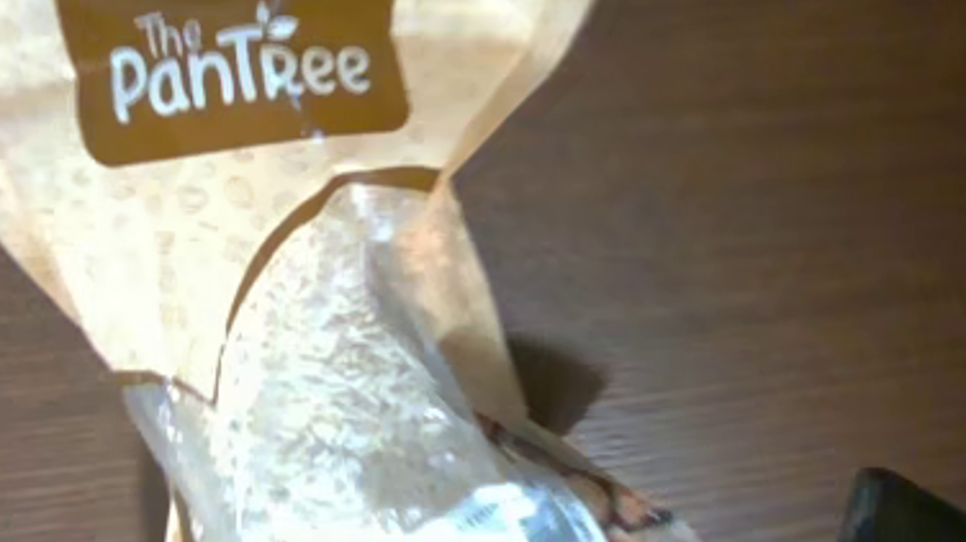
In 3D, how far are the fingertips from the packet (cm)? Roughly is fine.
10 centimeters

